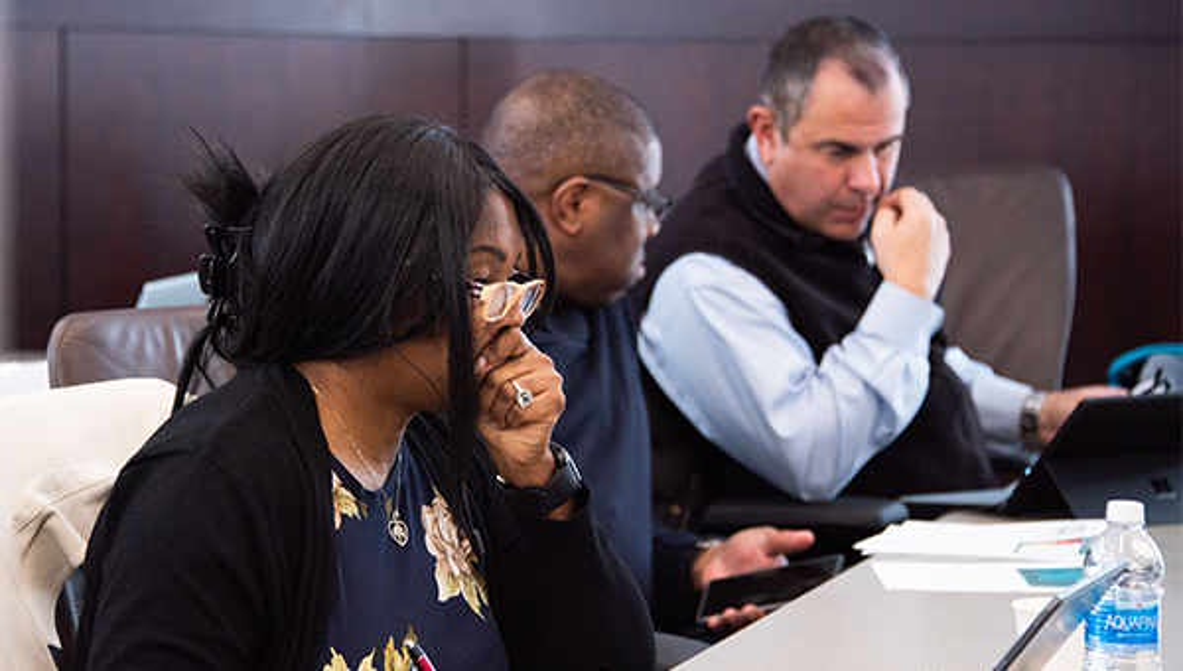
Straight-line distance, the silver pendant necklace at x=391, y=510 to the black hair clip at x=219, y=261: 0.8 feet.
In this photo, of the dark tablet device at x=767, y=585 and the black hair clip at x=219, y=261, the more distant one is the dark tablet device.
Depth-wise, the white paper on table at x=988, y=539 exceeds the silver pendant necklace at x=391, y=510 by 1.0 feet.
